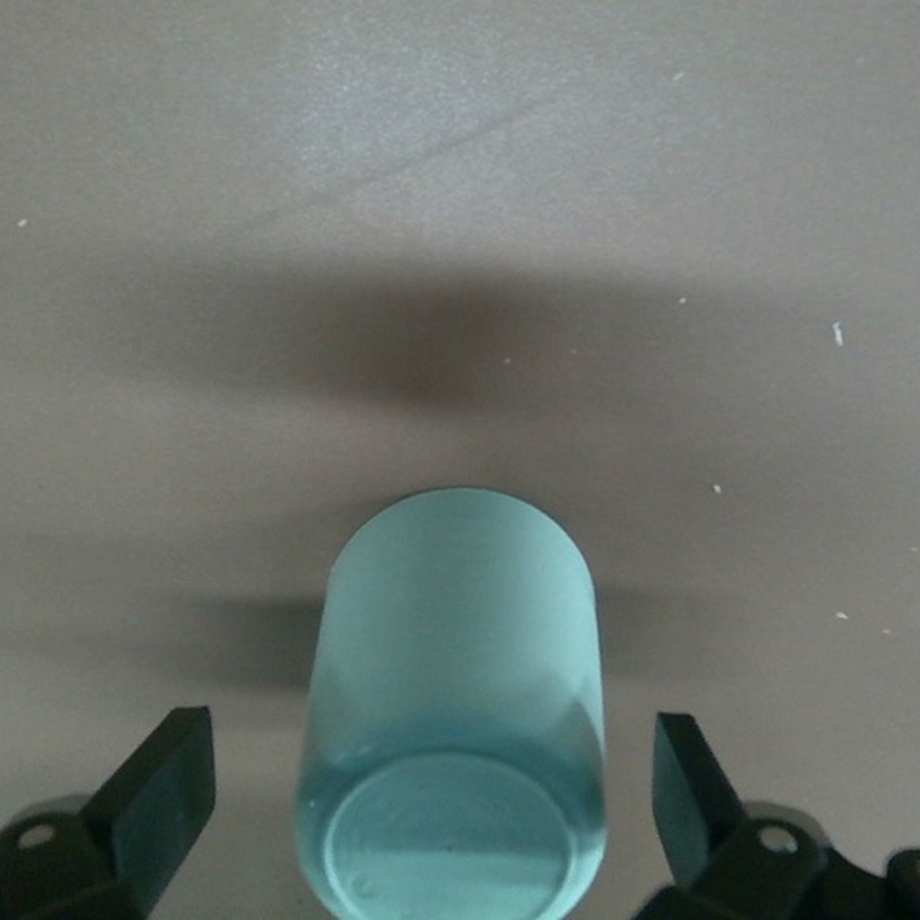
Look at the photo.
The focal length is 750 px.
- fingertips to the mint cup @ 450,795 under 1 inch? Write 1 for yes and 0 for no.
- 0
